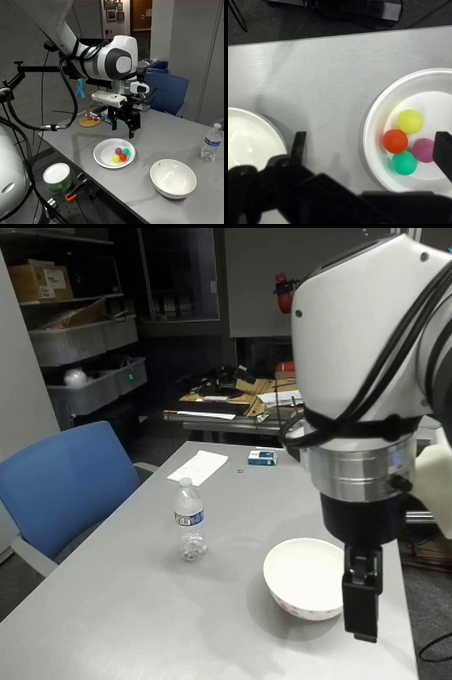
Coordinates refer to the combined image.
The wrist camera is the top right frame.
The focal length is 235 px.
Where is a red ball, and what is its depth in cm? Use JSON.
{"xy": [395, 141], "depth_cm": 36.1}
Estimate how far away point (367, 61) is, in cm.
38.6
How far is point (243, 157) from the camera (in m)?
0.419
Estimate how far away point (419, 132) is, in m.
0.396
